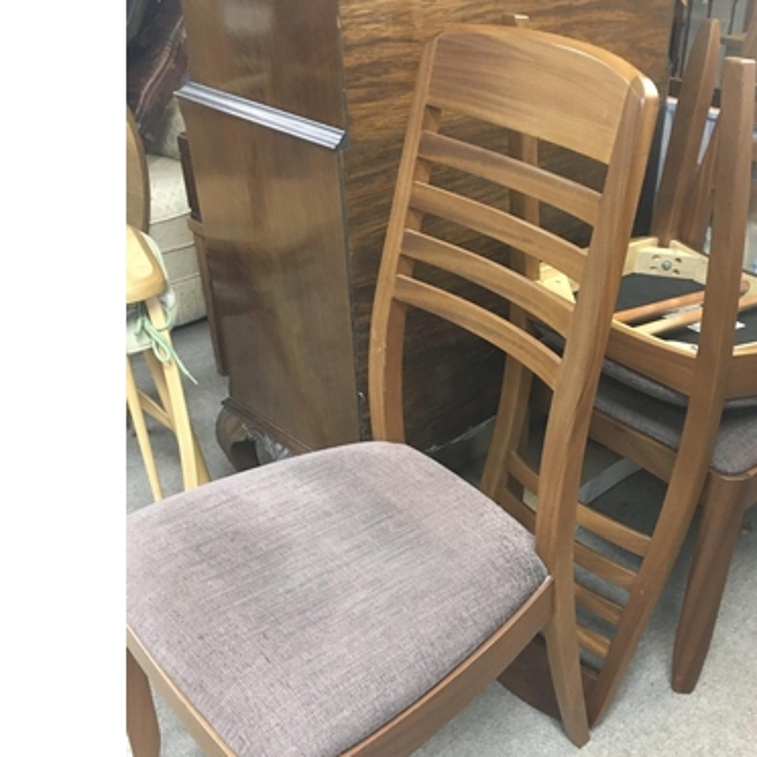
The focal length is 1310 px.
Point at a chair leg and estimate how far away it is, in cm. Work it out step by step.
Pixel: (707, 578)
Edges: (682, 692), (729, 481)
Span in the image = √((729 − 682)² + (692 − 481)²) = 216 px
Actual span ≈ 30.3 cm
Depth = focal length × actual span ÷ span in the image = 1310 × 30.3 ÷ 216 = 183.8 cm
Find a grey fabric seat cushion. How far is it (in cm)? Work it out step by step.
Pixel: (322, 597)
Edges: (143, 642), (530, 540)
Span in the image = √((530 − 143)² + (642 − 540)²) = 400 px
Actual span ≈ 45.6 cm
Depth = focal length × actual span ÷ span in the image = 1310 × 45.6 ÷ 400 = 149.3 cm
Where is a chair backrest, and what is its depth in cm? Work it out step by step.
Pixel: (495, 235)
Edges: (523, 31), (548, 564)
Span in the image = √((548 − 523)² + (564 − 31)²) = 534 px
Actual span ≈ 64.0 cm
Depth = focal length × actual span ÷ span in the image = 1310 × 64.0 ÷ 534 = 157.0 cm
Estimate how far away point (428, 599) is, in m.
1.492
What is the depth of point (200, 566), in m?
1.511
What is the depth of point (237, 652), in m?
1.430
